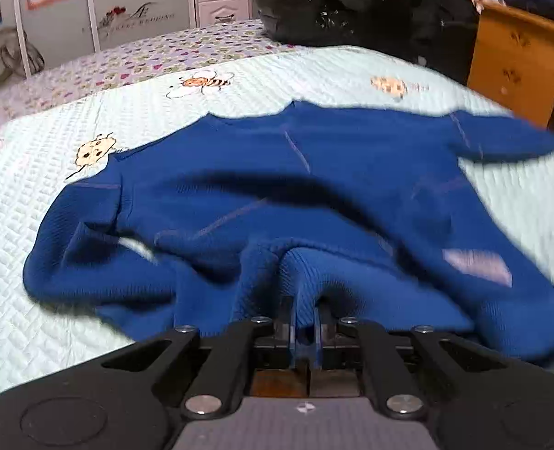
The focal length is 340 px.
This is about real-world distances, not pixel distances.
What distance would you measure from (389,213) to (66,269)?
0.317 m

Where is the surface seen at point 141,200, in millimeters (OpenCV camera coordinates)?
(-149, -26, 354)

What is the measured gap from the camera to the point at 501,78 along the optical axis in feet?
3.249

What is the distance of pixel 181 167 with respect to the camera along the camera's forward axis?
0.400 meters

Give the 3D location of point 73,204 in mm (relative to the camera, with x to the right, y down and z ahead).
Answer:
(-222, -21, 320)

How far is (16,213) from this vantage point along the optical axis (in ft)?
1.269

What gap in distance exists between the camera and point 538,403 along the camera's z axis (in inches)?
1.83

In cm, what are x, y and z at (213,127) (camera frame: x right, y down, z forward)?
(-10.0, -14.9, 50.4)

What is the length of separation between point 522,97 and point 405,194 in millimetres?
1050

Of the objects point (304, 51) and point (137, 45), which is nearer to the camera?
point (304, 51)

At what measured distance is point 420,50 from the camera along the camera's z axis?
1.144 metres

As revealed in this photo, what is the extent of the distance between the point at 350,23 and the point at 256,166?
0.839 metres

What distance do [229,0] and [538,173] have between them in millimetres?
2257

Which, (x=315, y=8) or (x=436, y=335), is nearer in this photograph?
(x=436, y=335)

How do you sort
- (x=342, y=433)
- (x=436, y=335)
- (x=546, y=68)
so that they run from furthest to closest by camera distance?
(x=546, y=68) > (x=436, y=335) > (x=342, y=433)

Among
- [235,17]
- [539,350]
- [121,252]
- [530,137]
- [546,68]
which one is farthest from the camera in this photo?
[235,17]

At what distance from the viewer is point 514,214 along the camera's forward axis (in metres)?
0.335

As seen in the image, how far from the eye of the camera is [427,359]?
7.4cm

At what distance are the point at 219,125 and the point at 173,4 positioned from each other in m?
1.993

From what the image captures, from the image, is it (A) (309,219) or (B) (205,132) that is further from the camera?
(B) (205,132)

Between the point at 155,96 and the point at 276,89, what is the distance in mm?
263

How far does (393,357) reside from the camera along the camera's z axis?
0.074 metres

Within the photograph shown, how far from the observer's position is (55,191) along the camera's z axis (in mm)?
421
